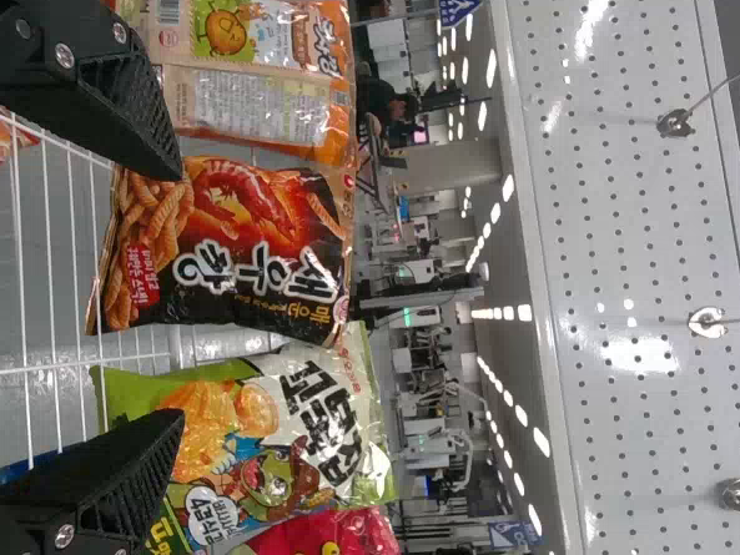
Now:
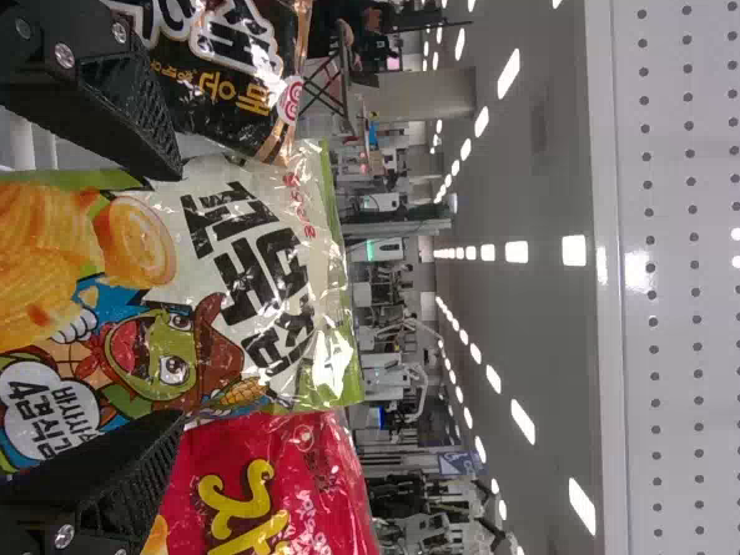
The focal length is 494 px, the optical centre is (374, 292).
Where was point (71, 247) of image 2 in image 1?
[221, 416]
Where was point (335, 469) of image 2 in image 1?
[379, 547]
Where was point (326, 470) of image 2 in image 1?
[373, 548]
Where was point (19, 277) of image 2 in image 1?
[194, 436]
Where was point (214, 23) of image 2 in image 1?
[296, 276]
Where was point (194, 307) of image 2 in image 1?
[289, 446]
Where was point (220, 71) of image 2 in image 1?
[300, 301]
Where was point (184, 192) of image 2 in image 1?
[280, 374]
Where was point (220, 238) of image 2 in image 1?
[303, 401]
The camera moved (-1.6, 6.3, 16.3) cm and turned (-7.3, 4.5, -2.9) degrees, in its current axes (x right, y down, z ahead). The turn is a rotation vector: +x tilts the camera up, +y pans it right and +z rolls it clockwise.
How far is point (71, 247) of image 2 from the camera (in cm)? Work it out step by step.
Match in image 1: (221, 416)
Lens distortion: small
Without the rotation = (221, 416) rotated by (7.3, -4.5, 2.9) degrees = (177, 344)
Parallax in x = 177 - 71 = 106 px
Pixels from centre = 177 - 374 = -197 px
Depth = (focal length * move right - pixels from centre * move ahead) / parallax = (494 * (-1.6) - (-197) * 16.3) / 106 = (-790.4 - (-3211.1)) / 106 = 2420.7 / 106 = 22.8 cm
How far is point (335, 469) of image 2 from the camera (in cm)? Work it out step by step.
Match in image 1: (379, 547)
Lens distortion: small
Without the rotation = (379, 547) rotated by (7.3, -4.5, 2.9) degrees = (330, 471)
Parallax in x = 330 - 335 = -5 px, too small to triangulate
Depth: about 30.0 cm
